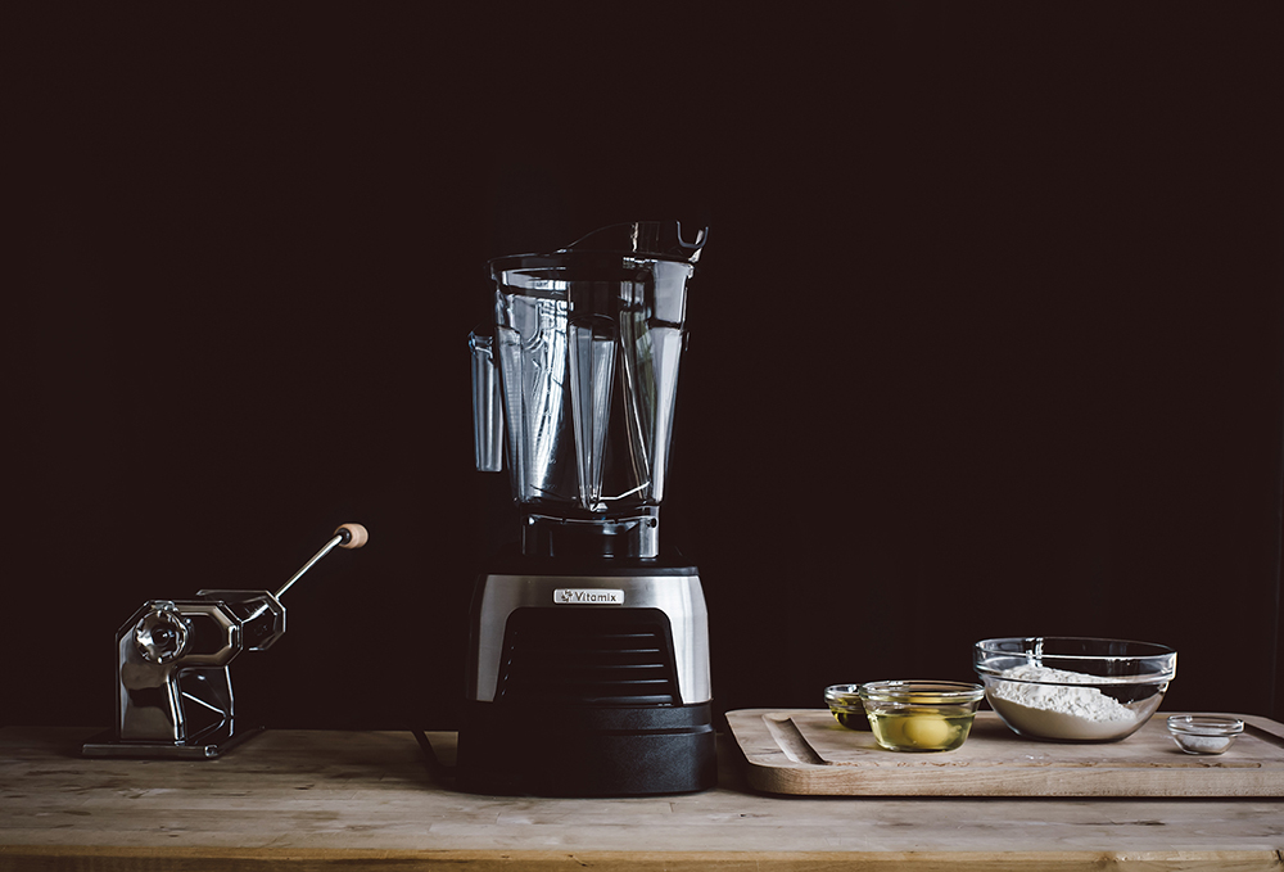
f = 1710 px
**Estimate the distance between the camera and the metal pasta machine body. I need it in m.**
1.39

**Distance from camera to the spot at pixel [145, 564] minus distance to the small glass bowl at [921, 713]: what is it in m?**
0.24

**Please identify which of the spot at pixel [602, 529] and the spot at pixel [361, 610] is nearest the camera.**
spot at pixel [602, 529]

**Depth to the blender pitcher at [584, 385], please. I need it in m.**
1.34

**Determine whether the vitamix blender at [587, 531] is located at a distance greater than 0.65 meters from the camera. Yes or no?**
yes

